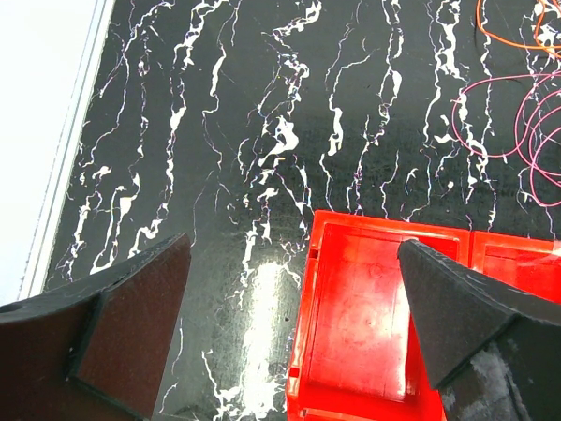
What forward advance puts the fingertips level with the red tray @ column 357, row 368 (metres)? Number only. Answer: 0.017
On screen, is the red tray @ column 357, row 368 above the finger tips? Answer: no
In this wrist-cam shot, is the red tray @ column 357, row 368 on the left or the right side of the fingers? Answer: right
